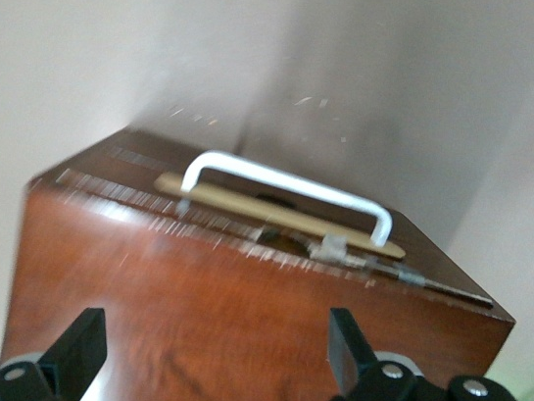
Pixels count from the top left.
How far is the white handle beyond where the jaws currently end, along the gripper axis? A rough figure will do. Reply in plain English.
About 12 centimeters.
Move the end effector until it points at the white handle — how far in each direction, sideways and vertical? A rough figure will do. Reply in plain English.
Correction is 1 centimeter left and 7 centimeters up.
